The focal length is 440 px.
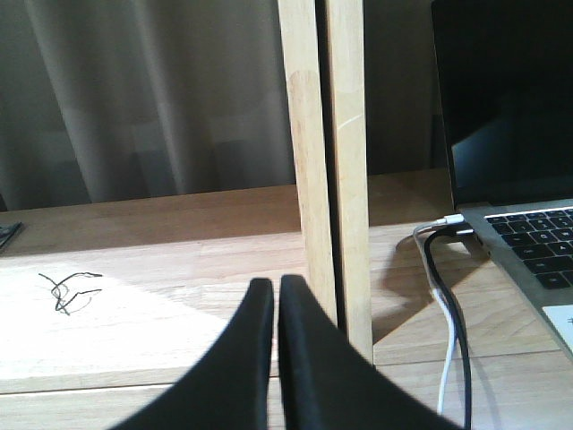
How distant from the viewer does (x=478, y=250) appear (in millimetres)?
411

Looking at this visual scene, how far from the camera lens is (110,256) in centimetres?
47.8

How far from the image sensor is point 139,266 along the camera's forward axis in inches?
17.80

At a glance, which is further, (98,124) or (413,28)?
(98,124)

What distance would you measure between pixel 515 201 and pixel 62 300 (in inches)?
17.78

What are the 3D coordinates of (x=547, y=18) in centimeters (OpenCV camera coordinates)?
(27.5, -18.0, 44.9)

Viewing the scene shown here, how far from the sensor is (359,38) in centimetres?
23.0

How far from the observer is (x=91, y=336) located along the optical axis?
0.366 m

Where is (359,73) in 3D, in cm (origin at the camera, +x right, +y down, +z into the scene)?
(4.5, -6.5, 23.8)

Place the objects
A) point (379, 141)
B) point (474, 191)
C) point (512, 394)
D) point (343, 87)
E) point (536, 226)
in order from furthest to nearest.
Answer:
point (379, 141), point (474, 191), point (536, 226), point (512, 394), point (343, 87)

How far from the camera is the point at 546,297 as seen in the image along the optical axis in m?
0.329

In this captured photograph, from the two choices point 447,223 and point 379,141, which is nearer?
point 447,223

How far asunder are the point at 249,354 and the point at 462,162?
438 mm

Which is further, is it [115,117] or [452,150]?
[115,117]

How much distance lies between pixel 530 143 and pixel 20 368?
0.506m

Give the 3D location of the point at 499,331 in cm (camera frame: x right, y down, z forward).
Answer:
(16.2, 9.8, 32.4)

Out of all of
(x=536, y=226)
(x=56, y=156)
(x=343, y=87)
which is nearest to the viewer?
(x=343, y=87)

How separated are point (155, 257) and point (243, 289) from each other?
12.1cm

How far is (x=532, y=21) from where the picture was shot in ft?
1.479

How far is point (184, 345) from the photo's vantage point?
0.344 meters

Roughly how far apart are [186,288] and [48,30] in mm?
393

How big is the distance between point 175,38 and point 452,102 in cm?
36.4

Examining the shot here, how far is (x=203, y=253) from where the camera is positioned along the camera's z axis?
0.460 metres
